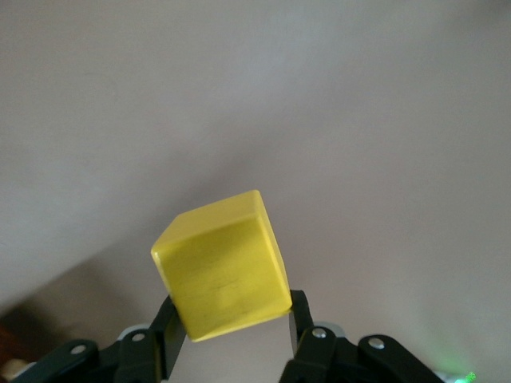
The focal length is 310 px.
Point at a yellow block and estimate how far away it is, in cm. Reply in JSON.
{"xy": [217, 257], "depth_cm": 13.3}
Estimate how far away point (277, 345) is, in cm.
60.8
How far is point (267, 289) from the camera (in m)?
0.137
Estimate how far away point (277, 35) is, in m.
0.450
